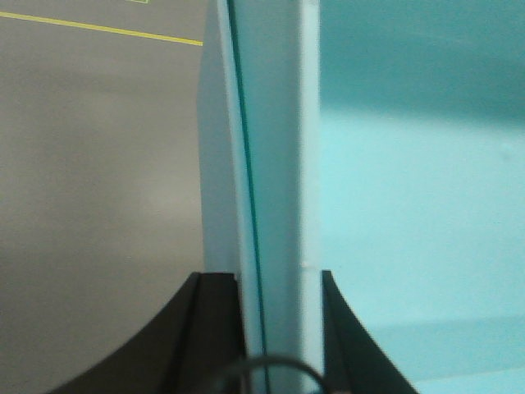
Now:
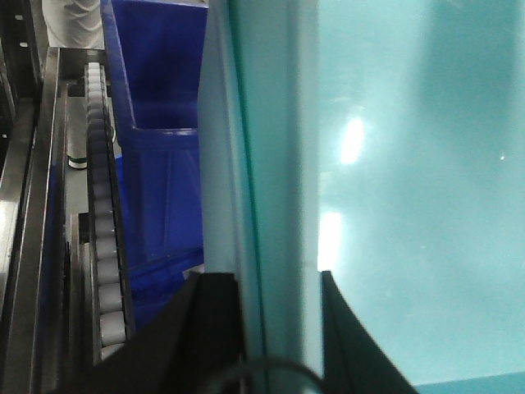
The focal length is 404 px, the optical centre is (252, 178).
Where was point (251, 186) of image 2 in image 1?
[252, 185]
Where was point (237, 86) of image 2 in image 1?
[238, 87]
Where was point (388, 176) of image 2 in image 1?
[389, 177]
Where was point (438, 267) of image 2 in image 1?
[440, 267]
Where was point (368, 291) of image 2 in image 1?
[370, 291]
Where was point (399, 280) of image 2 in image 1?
[401, 280]
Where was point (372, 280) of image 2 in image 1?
[374, 280]
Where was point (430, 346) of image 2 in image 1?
[432, 346]
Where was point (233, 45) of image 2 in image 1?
[234, 47]
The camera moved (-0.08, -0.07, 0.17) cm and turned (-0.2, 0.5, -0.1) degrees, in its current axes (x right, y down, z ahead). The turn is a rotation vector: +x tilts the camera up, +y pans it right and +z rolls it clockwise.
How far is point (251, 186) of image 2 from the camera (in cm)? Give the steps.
Same point in image 1: (252, 185)
Lens distortion: small
With the camera's turn undone = (252, 185) rotated by (0.2, -0.5, 0.1) degrees = (248, 184)
Disparity in x = 248 - 251 = -3 px, too small to triangulate
Depth by eye ≈ 11.2 cm
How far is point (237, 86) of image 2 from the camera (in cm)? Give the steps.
Same point in image 1: (238, 87)
Lens distortion: small
With the camera's turn undone = (238, 87) rotated by (0.2, -0.5, 0.1) degrees = (235, 85)
Disparity in x = 235 - 237 = -2 px, too small to triangulate
Depth by eye ≈ 12.1 cm
